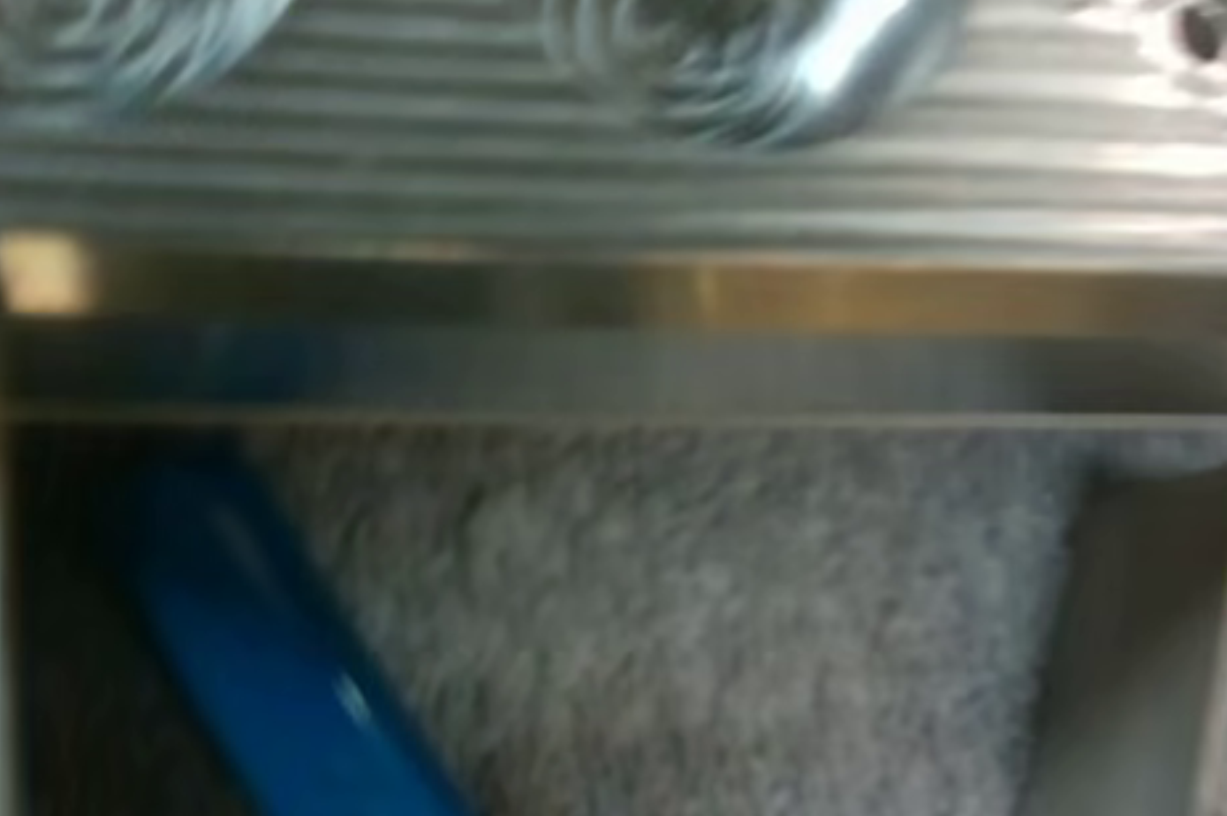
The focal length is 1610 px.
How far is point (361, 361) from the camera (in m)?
0.131
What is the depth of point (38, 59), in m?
0.113
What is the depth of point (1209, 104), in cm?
13.3
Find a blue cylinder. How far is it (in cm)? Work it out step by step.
Position in the image: (314, 729)
Endpoints: (255, 800), (400, 708)
Size in the image = √((400 − 255)² + (800 − 708)²) = 172 px
Physical size ≈ 1.6 cm
Depth = focal length × physical size / size in the image = 1610 × 1.6 / 172 = 15.0 cm
